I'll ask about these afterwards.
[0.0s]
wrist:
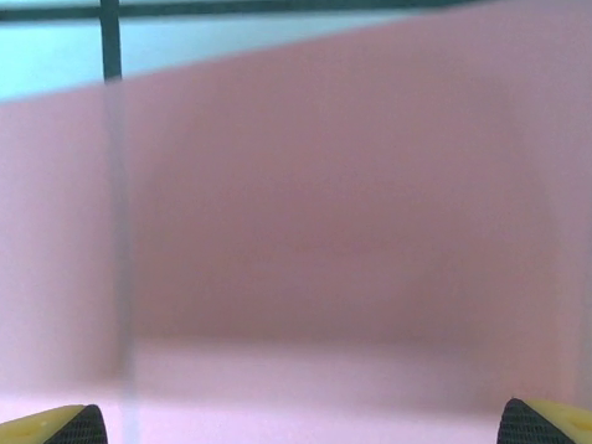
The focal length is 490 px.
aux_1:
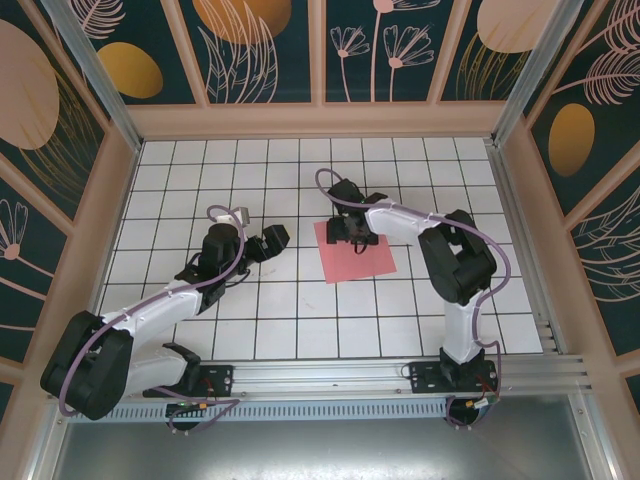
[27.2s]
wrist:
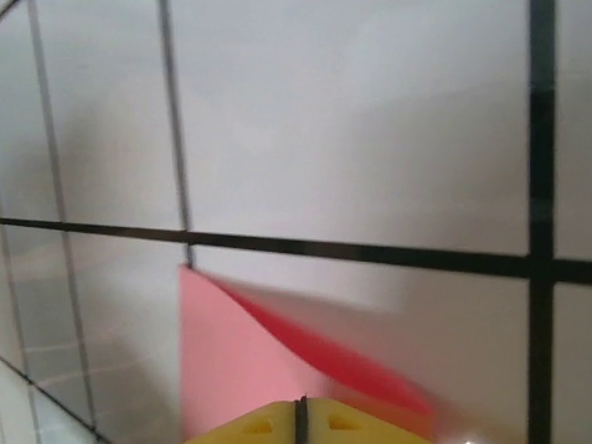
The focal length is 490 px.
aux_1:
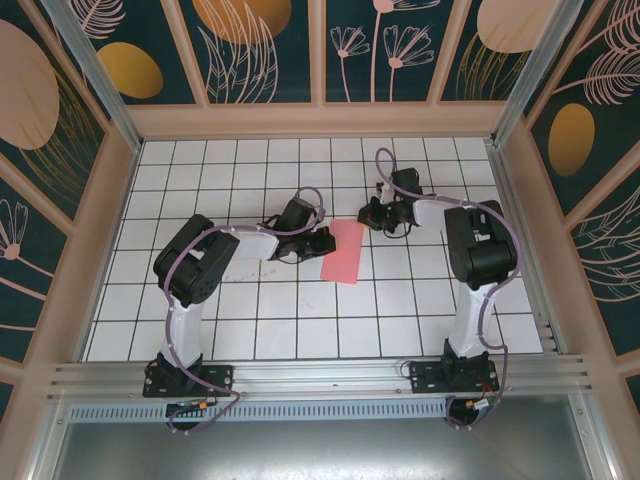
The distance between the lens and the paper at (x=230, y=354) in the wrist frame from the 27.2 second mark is 13.9 centimeters.
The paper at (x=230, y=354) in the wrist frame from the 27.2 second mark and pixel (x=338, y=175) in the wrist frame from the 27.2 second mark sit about 6.6 centimeters from each other.
